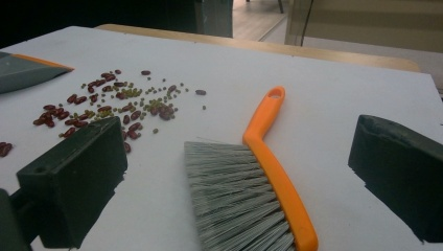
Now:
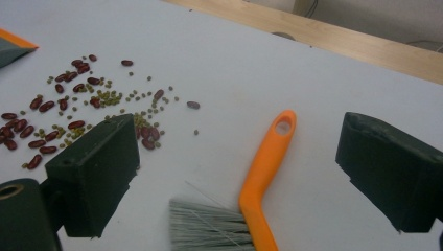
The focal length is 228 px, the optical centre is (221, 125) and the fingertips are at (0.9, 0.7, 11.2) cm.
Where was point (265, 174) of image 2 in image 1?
[264, 120]
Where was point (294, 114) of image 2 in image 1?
[283, 88]
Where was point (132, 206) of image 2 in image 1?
[150, 154]
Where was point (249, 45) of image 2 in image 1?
[243, 58]
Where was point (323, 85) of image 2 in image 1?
[305, 75]
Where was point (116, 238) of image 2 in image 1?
[137, 178]
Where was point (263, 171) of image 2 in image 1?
[261, 118]
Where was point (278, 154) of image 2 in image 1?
[273, 108]
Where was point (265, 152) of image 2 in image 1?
[262, 108]
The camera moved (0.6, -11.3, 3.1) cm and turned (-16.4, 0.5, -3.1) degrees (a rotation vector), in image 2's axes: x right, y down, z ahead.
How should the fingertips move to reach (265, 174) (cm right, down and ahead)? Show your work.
Match in image 1: (264, 120)
Lens distortion: small
With the camera's turn undone = (264, 120) rotated by (16.4, -0.5, 3.1) degrees = (266, 55)
Disparity in y = 55 − 174 = -119 px
Pixels from centre = 55 − 125 = -70 px
Depth = (focal length × move down − pixels from centre × move ahead) ÷ disparity = (228 × (-11.3) − (-70) × 3.1) ÷ (-119) = (-2576.4 − (-217)) ÷ (-119) = -2359.4 ÷ (-119) = 19.8 cm
Right of the camera = (x − centre x) × depth ÷ focal length = (265 − 221) × 19.8 ÷ 228 = 3.8 cm
Down from the camera = (y − centre y) × depth ÷ focal length = (174 − 125) × 19.8 ÷ 228 = 4.3 cm
From the fingertips = (right, down, depth) − fingertips = (3.8, 4.3, 19.8) − (0.9, 0.7, 11.2) = (2.9, 3.6, 8.6) cm
Would the fingertips close on that exact spot? no
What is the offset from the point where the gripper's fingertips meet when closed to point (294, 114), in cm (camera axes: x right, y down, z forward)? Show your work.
Match in image 1: (283, 88)
Lens distortion: small
With the camera's turn undone = (283, 88) rotated by (16.4, -0.5, 3.1) degrees = (290, 20)
Disparity in y = 20 − 114 = -94 px
Pixels from centre = 20 − 125 = -105 px
Depth = (focal length × move down − pixels from centre × move ahead) ÷ disparity = (228 × (-11.3) − (-105) × 3.1) ÷ (-94) = (-2576.4 − (-325.5)) ÷ (-94) = -2250.9 ÷ (-94) = 23.9 cm
Right of the camera = (x − centre x) × depth ÷ focal length = (294 − 221) × 23.9 ÷ 228 = 7.7 cm
Down from the camera = (y − centre y) × depth ÷ focal length = (114 − 125) × 23.9 ÷ 228 = -1.2 cm
From the fingertips = (right, down, depth) − fingertips = (7.7, -1.2, 23.9) − (0.9, 0.7, 11.2) = (6.8, -1.9, 12.7) cm
Would the fingertips close on that exact spot? no
